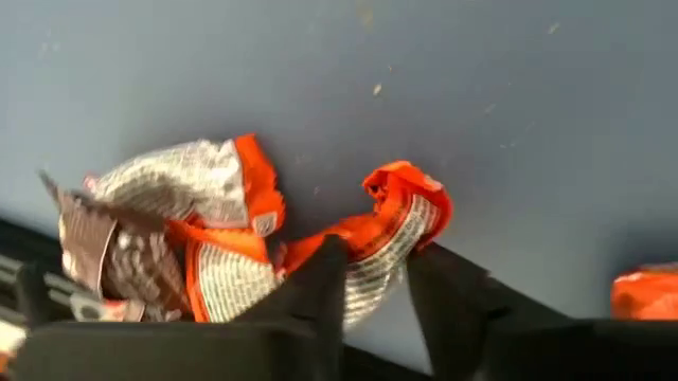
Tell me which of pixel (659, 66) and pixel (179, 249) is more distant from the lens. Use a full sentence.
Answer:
Of pixel (659, 66) and pixel (179, 249), the one sitting further away is pixel (179, 249).
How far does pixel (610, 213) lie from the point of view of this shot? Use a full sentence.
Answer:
The distance between the camera and pixel (610, 213) comes out to 9.5 centimetres.
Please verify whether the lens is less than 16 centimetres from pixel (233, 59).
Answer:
yes
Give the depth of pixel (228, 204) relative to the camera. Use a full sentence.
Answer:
Seen from the camera, pixel (228, 204) lies at a depth of 10.4 centimetres.
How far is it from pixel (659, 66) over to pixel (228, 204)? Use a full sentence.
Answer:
Between pixel (659, 66) and pixel (228, 204), the distance is 11.3 centimetres.
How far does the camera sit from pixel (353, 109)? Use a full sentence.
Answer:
The depth at pixel (353, 109) is 9.8 centimetres.
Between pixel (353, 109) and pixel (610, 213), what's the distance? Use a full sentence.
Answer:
The vector from pixel (353, 109) to pixel (610, 213) has a length of 7.8 centimetres.
